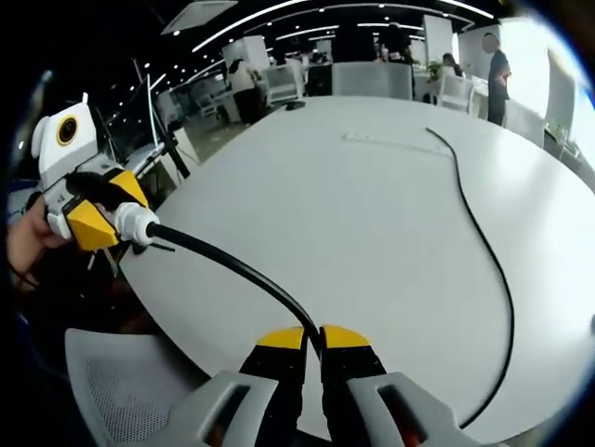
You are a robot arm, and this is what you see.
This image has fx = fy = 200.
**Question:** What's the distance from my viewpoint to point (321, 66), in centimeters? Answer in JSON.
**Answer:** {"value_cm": 196.3}

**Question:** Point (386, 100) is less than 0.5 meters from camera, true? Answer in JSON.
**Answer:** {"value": false}

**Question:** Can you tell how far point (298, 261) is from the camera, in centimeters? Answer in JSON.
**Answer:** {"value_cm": 26.9}

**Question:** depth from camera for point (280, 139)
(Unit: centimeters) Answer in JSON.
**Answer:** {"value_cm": 57.0}

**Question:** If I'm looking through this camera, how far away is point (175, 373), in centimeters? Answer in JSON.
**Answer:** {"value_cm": 18.7}

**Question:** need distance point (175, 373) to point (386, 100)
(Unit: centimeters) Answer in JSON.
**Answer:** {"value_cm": 119.1}

